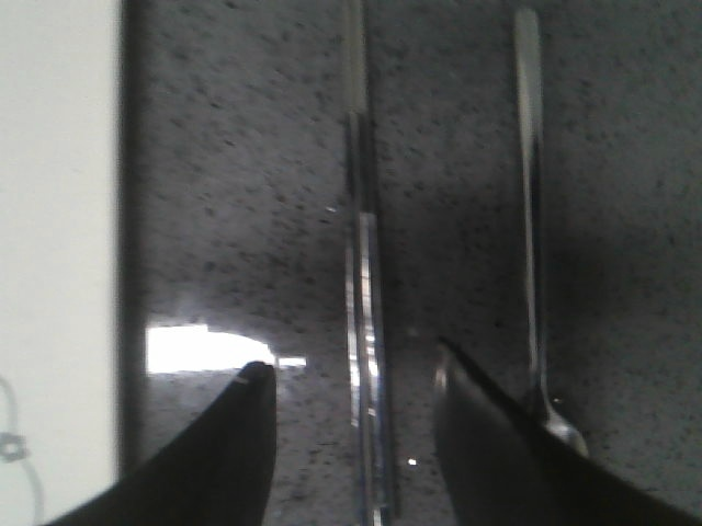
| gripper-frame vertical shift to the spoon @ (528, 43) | up: 7.2 centimetres |
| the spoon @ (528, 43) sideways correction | right: 5.7 centimetres |
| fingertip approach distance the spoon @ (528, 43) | 10.0 centimetres |
